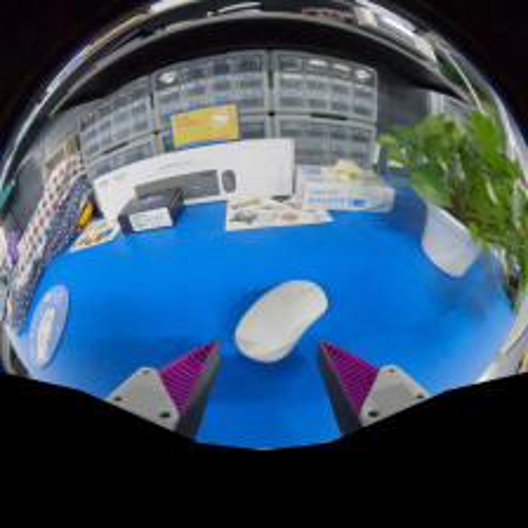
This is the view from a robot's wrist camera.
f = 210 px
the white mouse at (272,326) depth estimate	19.7 cm.
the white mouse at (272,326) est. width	5.8 cm.
